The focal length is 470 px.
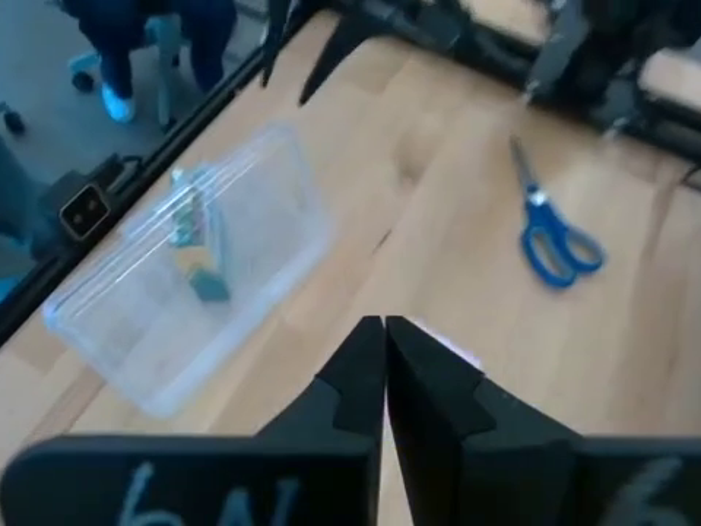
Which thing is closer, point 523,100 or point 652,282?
point 652,282

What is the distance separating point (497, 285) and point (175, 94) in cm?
143.8

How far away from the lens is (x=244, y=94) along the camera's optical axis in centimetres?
55.1

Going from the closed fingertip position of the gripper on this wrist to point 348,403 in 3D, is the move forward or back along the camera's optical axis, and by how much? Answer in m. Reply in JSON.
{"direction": "back", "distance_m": 0.042}

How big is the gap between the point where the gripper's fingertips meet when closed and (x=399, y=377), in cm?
2.1

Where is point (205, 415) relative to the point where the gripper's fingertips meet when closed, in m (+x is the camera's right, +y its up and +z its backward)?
(-0.123, -0.104, -0.267)

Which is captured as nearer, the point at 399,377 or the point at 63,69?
the point at 399,377

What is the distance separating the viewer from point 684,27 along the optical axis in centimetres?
48.1

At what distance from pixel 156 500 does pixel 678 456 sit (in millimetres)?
39

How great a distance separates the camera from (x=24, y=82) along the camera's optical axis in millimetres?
1521

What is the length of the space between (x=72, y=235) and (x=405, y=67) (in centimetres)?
43.0

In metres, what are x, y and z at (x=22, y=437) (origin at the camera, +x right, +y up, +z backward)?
(-0.254, -0.135, -0.353)

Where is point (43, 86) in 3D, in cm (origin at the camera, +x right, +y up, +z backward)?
(-102.3, 58.6, -152.5)

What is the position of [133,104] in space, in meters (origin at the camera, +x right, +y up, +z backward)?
(-0.707, 0.516, -1.512)

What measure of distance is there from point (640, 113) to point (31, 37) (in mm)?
1934

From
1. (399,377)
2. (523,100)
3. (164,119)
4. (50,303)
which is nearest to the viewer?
(399,377)

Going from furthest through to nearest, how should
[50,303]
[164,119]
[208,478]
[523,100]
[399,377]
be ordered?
[164,119] > [523,100] > [50,303] > [399,377] > [208,478]

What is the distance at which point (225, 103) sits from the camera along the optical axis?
21.31 inches

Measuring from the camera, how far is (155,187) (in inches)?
18.81

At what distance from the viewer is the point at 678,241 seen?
51.6 centimetres

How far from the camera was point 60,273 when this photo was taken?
417 millimetres

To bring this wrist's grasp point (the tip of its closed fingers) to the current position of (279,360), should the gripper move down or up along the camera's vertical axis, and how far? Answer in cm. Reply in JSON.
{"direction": "down", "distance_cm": 6.5}

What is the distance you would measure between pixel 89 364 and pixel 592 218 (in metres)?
0.51

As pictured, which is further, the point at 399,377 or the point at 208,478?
the point at 399,377

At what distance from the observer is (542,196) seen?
51.3 cm

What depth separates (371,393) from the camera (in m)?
0.07

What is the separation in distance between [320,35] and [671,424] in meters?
0.57
